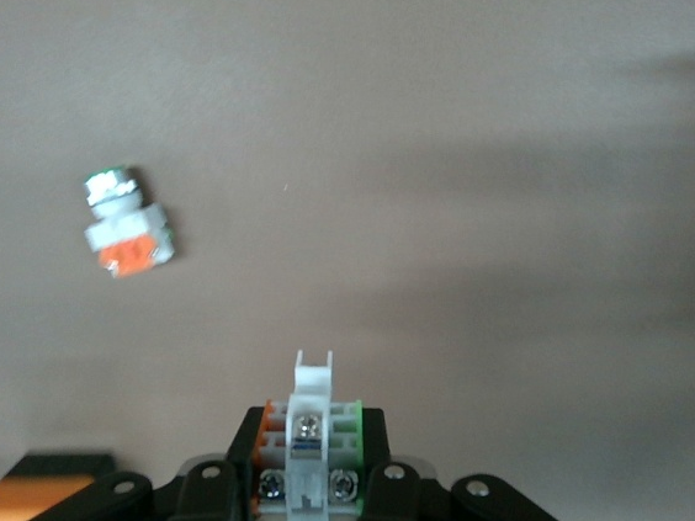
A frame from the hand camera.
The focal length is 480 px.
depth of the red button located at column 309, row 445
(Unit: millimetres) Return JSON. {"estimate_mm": 126}
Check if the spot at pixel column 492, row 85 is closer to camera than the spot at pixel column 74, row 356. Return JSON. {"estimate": true}
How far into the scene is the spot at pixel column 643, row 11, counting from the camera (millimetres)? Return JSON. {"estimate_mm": 279}
